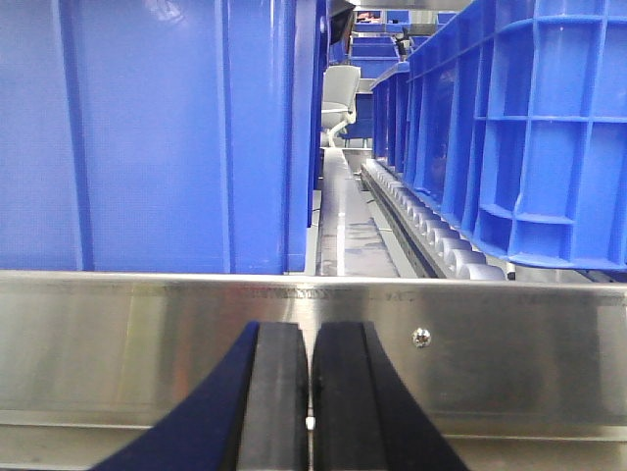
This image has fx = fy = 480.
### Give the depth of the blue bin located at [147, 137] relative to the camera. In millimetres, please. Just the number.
238

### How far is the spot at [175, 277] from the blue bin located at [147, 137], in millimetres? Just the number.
70

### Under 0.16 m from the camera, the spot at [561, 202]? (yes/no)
No.

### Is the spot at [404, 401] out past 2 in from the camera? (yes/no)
Yes.

